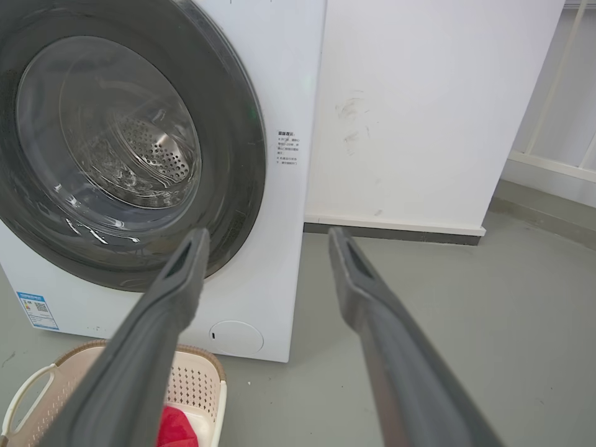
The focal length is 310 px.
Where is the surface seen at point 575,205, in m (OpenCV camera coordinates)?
(1.217, -0.078, 1.446)

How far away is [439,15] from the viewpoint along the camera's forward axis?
0.852 meters

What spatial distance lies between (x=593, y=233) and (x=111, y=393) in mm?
1708

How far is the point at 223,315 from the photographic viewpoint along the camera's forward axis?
1.945ft

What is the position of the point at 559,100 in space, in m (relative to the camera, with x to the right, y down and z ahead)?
(1.094, -0.515, 1.360)

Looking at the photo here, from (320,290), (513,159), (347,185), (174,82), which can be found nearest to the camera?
(174,82)

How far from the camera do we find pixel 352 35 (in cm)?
86.9

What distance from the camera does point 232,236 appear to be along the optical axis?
449 mm

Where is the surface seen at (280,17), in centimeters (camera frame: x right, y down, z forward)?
(-2.0, -24.1, 35.0)

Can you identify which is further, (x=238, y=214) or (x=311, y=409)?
(x=311, y=409)

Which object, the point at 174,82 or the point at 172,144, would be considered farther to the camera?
the point at 172,144

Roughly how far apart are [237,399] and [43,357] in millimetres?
453

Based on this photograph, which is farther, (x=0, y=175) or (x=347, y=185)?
(x=347, y=185)

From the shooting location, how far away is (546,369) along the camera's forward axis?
0.756 m

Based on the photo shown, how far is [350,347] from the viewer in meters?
0.753

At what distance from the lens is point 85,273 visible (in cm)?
50.5

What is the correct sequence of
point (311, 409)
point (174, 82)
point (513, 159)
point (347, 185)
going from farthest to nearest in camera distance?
point (513, 159), point (347, 185), point (311, 409), point (174, 82)

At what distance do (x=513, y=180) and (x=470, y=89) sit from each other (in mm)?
863

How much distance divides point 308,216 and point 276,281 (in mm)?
609

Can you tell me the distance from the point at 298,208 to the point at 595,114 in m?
1.503

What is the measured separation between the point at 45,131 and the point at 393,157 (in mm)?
936

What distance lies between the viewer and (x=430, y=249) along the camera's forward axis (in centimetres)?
115.4

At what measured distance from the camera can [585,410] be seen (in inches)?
26.47
